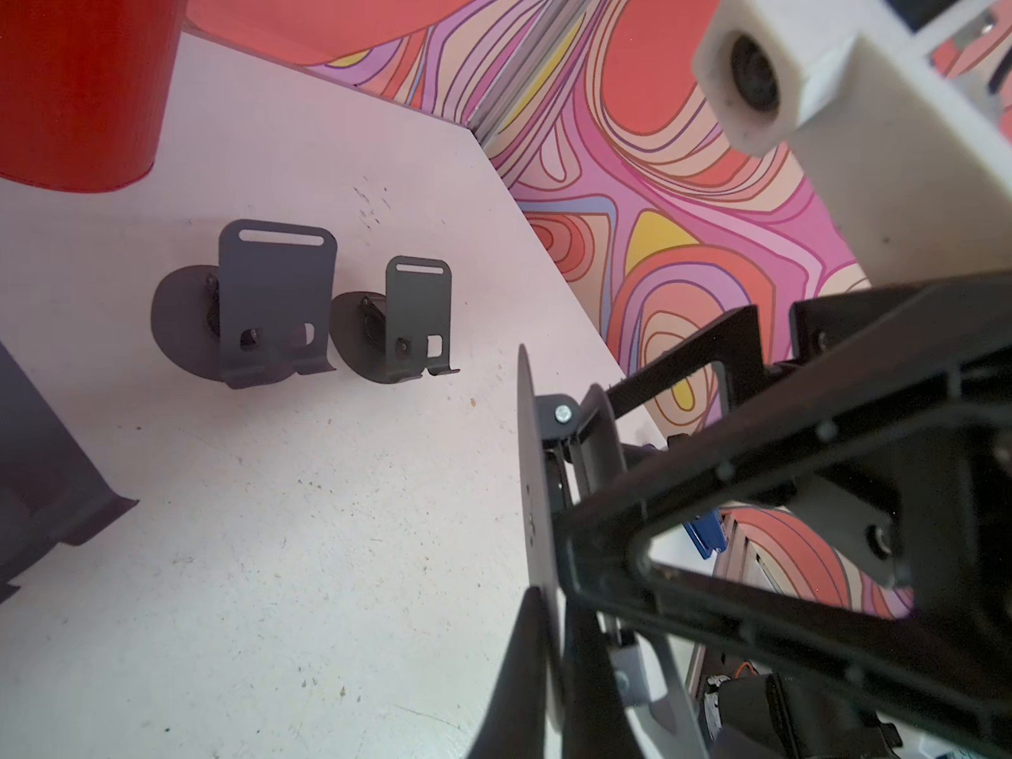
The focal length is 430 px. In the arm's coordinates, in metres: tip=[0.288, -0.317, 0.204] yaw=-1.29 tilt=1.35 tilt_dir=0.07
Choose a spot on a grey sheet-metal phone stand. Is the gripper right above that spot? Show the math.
Grey sheet-metal phone stand: at (391, 333)
Where the gripper would land: (539, 613)
Offset right in the picture ~ -0.015 m
Offset up in the picture ~ 0.201 m
Picture right, in the arm's axes = (cos(yaw), sin(yaw)) = (cos(-1.29), sin(-1.29)) = (0.277, -0.961)
Picture up, in the arm's axes = (-sin(yaw), cos(yaw)) = (0.961, 0.277)
Move = offset right * picture right + offset up * picture up = -0.015 * (0.277, -0.961) + 0.201 * (0.961, 0.277) = (0.189, 0.070) m
Target = tip + move = (0.288, -0.317) + (0.189, 0.070) = (0.477, -0.247) m
Length of the move = sqrt(0.189**2 + 0.070**2) = 0.202 m
Lined up (within 0.02 m)? 0.202 >= 0.02, so no
